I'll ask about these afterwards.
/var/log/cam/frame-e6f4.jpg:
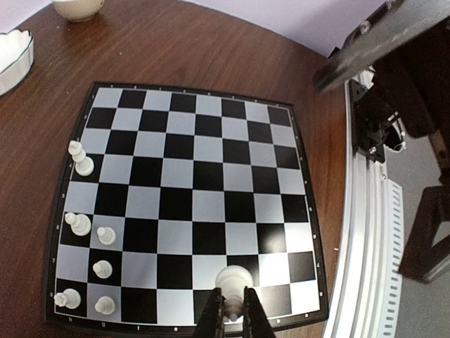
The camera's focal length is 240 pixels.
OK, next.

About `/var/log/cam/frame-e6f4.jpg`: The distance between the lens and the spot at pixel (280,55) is 40.8 cm.
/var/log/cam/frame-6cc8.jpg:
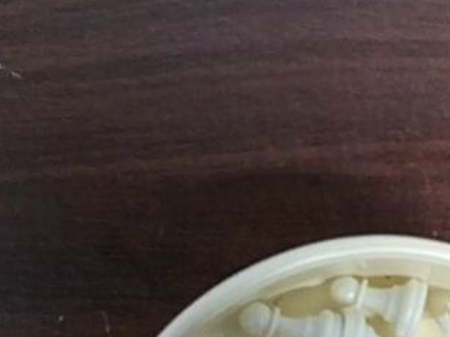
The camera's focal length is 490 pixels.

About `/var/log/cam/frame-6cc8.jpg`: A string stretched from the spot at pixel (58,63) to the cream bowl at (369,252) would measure 12.1 cm.
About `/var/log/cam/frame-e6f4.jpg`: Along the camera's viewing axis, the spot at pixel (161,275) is 18.7 cm out.
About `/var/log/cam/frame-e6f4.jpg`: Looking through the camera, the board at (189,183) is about 23.1 cm away.
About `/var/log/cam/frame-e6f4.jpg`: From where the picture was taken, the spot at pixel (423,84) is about 8.8 cm away.
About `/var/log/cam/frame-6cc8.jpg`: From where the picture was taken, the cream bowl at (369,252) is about 10.1 cm away.
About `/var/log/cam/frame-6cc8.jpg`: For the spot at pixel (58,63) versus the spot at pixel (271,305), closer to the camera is the spot at pixel (271,305).
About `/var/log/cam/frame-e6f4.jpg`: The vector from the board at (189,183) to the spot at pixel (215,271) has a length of 8.8 cm.
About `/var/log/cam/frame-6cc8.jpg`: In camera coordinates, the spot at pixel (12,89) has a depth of 15.9 cm.
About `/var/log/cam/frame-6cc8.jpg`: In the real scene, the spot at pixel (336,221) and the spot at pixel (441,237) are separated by 3.4 cm, point to point.
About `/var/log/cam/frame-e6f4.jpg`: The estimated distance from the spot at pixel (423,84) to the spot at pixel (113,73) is 35.0 cm.
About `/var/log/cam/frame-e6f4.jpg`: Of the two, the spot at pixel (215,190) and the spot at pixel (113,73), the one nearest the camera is the spot at pixel (215,190).
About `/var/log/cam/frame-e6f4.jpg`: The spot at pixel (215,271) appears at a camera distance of 20.1 cm.
